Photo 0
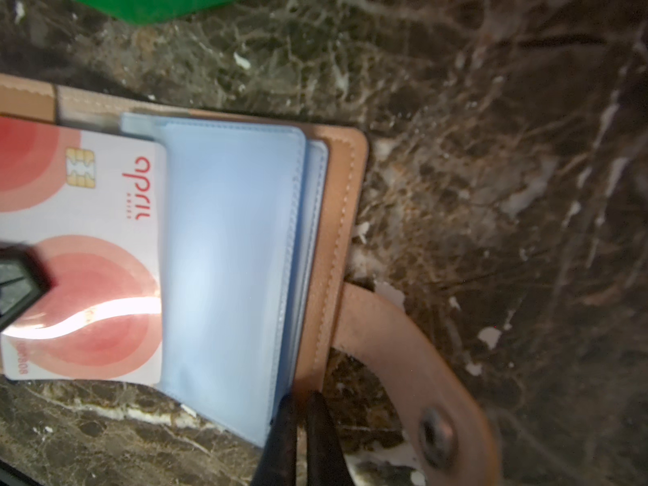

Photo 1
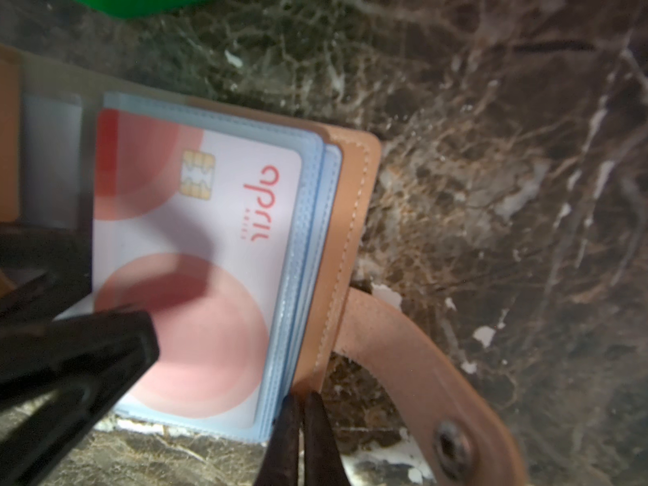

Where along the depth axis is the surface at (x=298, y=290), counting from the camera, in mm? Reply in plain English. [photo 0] Depth: 80 millimetres.
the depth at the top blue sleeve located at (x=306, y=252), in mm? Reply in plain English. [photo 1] Looks like 76 millimetres.
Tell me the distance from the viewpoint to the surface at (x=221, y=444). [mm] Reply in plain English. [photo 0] About 108 millimetres.
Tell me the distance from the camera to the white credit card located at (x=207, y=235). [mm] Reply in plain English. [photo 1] Depth: 75 millimetres.
